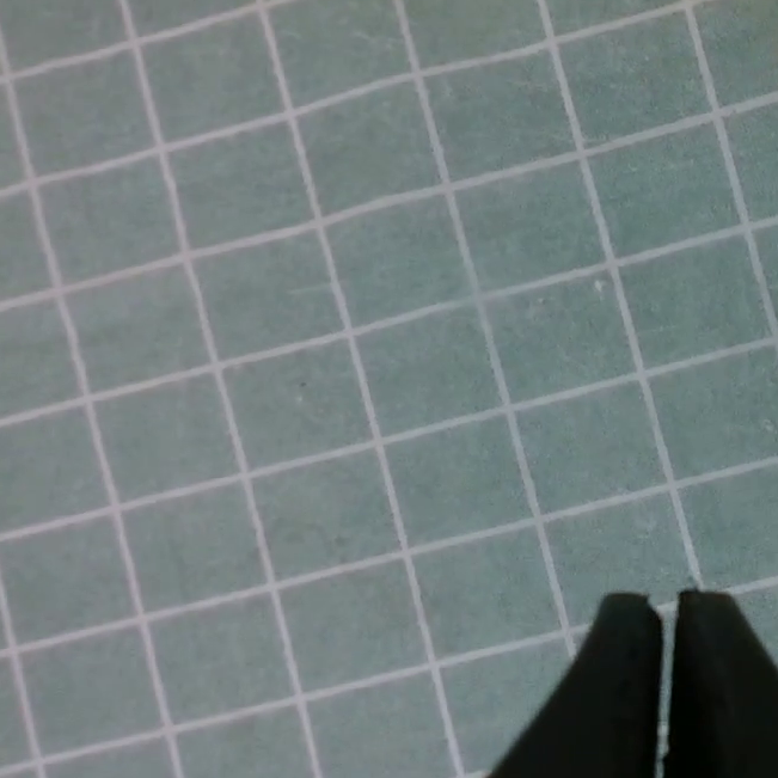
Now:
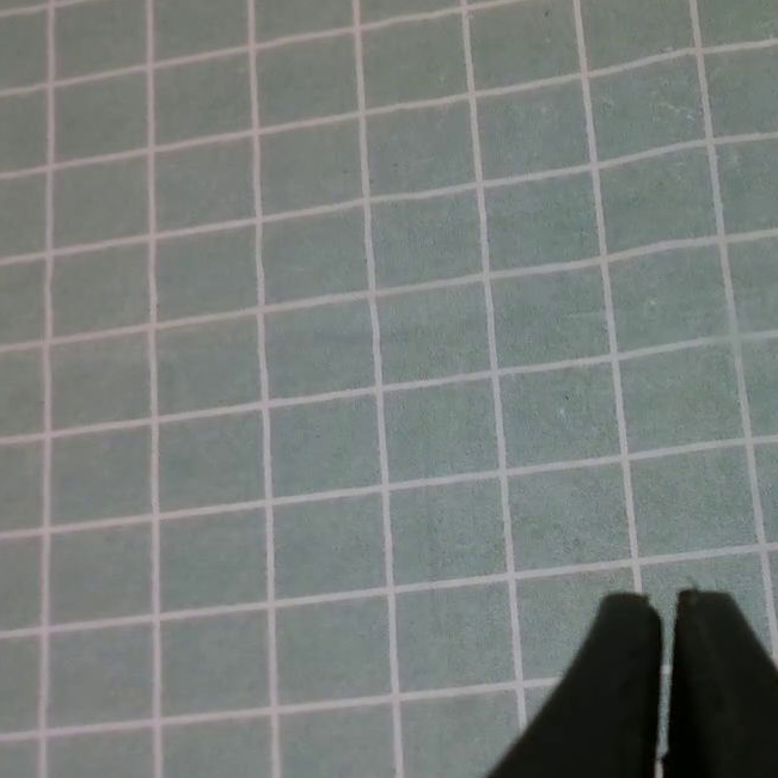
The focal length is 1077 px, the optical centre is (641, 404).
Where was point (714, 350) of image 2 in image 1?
[457, 314]
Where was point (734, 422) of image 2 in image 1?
[490, 390]
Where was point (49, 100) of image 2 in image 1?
out of view
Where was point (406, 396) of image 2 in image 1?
[120, 403]
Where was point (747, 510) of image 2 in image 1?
[516, 483]
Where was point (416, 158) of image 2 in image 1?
[83, 124]
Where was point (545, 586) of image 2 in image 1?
[311, 591]
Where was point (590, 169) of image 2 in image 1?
[287, 117]
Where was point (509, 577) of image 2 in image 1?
[271, 588]
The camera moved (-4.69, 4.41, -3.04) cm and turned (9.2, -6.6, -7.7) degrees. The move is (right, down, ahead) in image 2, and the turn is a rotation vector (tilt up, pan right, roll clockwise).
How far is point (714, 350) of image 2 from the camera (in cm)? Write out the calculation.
Match in image 1: (457, 314)
Lens distortion: small
Without the rotation = (457, 314) rotated by (-9.2, 6.6, 7.7) degrees = (585, 472)
Disparity in x = 585 − 714 = -129 px
Pixels from centre = 585 − 641 = -56 px
Depth = (focal length × move right − pixels from centre × move ahead) ÷ disparity = (1077 × (-4.69) − (-56) × (-3.04)) ÷ (-129) = (-5051.13 − 170.24) ÷ (-129) = -5221.37 ÷ (-129) = 40.5 cm
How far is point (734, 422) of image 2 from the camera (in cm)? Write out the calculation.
Match in image 1: (490, 390)
Lens distortion: small
Without the rotation = (490, 390) rotated by (-9.2, 6.6, 7.7) degrees = (606, 551)
Disparity in y = 551 − 422 = 129 px
Pixels from centre = 551 − 404 = 147 px
Depth = (focal length × move down − pixels from centre × move ahead) ÷ disparity = (1077 × 4.41 − 147 × (-3.04)) ÷ 129 = (4749.57 − (-446.88)) ÷ 129 = 5196.45 ÷ 129 = 40.3 cm
